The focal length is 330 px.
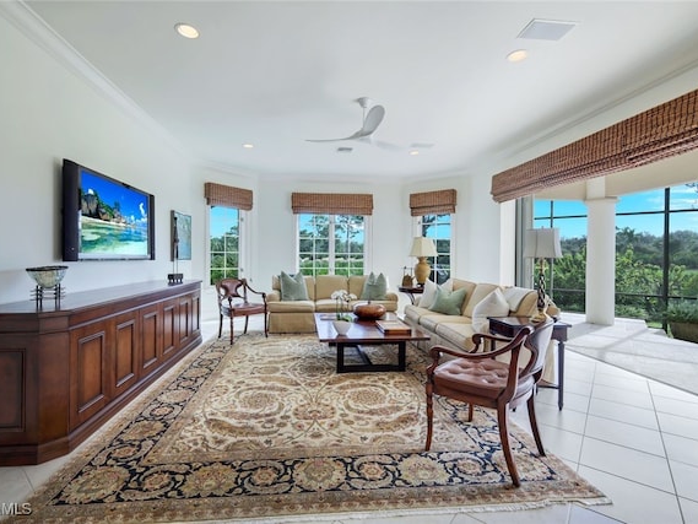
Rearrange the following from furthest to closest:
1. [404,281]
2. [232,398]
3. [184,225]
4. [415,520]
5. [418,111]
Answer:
[404,281], [184,225], [418,111], [232,398], [415,520]

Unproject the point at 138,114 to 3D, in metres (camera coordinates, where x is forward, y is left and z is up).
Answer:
(3.59, 2.30, 1.61)

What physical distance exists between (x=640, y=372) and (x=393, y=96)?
3880 millimetres

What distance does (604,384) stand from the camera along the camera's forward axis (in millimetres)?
3251

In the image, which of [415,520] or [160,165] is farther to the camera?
[160,165]

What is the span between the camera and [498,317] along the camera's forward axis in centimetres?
332

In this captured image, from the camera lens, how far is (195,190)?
17.9ft

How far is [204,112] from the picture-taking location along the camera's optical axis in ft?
12.0

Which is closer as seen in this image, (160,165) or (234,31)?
(234,31)

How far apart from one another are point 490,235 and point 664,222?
3.59 meters

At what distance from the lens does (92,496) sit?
1600 millimetres

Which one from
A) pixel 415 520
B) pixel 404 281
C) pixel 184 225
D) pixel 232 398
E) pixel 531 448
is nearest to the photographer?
pixel 415 520

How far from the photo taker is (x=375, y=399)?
9.09 ft

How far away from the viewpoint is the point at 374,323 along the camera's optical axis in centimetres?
385

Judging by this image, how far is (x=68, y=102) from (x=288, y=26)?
189cm

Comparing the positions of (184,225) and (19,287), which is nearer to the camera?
(19,287)

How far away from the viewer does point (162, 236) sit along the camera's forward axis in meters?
4.37

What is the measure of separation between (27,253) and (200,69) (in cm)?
191

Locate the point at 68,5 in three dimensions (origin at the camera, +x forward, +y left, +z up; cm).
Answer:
(206, 177, 162)

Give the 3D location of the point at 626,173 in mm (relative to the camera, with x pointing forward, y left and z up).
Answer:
(5799, -4684, 1494)

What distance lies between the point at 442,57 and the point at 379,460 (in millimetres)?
2880

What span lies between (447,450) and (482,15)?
8.96 feet

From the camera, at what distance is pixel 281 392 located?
2.89 m
